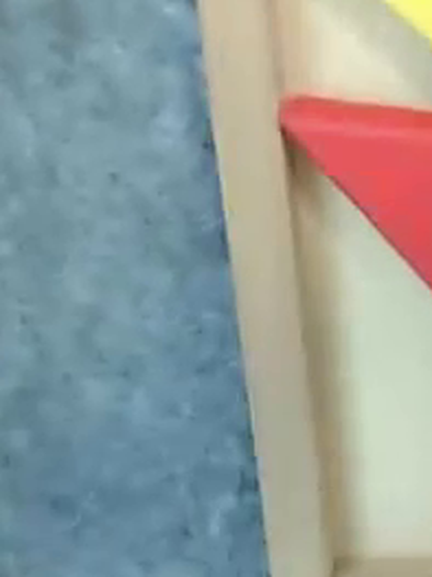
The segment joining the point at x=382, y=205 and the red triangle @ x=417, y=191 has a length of 0.5 cm.
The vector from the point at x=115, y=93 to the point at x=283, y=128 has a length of 2.8 cm.
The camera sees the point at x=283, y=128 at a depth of 14.4 cm.
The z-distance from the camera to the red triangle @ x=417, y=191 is 13.7 cm.
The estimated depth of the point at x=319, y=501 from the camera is 15.9 cm.
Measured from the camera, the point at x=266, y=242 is 14.9 cm away.
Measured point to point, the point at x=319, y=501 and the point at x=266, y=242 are 4.4 cm apart.
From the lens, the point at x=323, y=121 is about 14.1 cm away.
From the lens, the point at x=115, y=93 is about 15.4 cm away.
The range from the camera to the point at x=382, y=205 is 14.0 cm.
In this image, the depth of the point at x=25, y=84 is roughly 15.7 cm.
